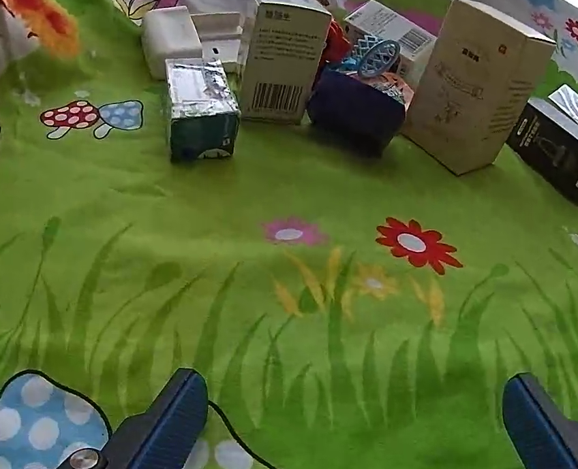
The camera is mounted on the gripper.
In camera coordinates, pixel x=564, y=324 has a depth of 16.6cm.
Pixel x=195, y=24 sits 28.9cm from the camera.
Of the two, pixel x=397, y=325 and pixel x=176, y=406, the one nearest the camera is pixel x=176, y=406.
Measured from the camera, pixel x=26, y=134 is 19.4cm away.
The camera depth at pixel x=513, y=311 is 16.6cm.
Looking through the camera, pixel x=455, y=379 is about 13.7cm away.
The estimated distance from pixel x=397, y=325 to pixel x=455, y=379 is 3.0cm.
